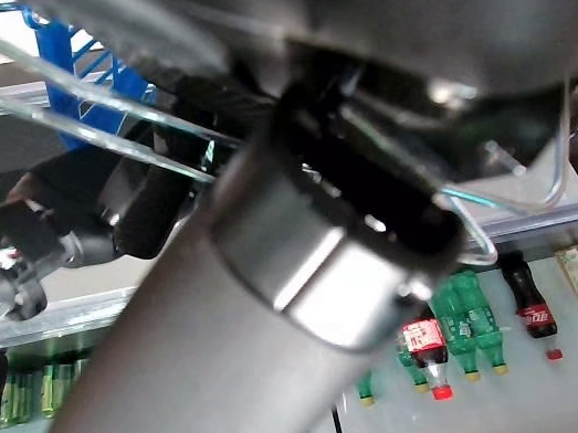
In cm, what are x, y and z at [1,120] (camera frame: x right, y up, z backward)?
(-51.5, 17.0, -63.5)

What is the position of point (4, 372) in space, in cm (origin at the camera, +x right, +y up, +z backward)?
(-46.5, -25.6, -53.7)

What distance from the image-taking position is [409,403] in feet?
2.08

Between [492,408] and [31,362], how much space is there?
902mm

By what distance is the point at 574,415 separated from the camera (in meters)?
0.59

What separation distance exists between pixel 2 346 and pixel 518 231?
82.6cm

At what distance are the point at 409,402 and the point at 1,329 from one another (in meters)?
0.72

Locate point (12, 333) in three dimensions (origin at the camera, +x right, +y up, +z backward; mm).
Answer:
(-409, -173, -494)

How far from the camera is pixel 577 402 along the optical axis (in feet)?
1.97

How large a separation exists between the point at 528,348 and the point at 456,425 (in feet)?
0.77

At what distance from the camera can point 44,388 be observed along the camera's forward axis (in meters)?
0.66

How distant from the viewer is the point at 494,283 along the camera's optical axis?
0.73 metres

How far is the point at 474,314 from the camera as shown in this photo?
25.56 inches

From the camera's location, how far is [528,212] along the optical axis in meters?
0.52

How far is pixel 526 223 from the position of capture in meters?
0.52

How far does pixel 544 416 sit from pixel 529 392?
50 mm

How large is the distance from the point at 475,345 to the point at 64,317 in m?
0.74

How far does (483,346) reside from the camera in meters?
0.63
